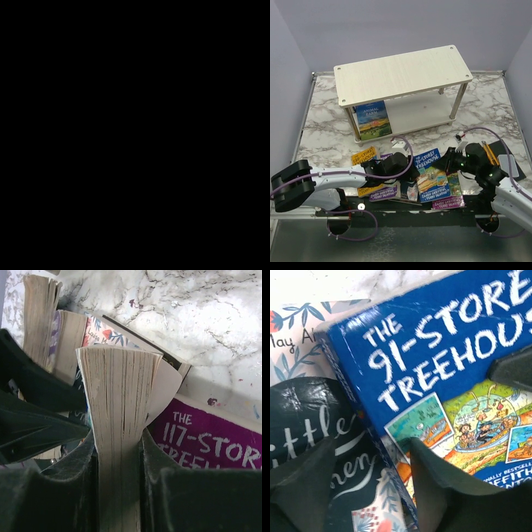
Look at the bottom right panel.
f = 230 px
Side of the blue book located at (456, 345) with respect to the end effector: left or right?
right
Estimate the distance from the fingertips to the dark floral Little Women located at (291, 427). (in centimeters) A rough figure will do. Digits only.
5
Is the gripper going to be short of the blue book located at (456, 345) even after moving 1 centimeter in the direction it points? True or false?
True.
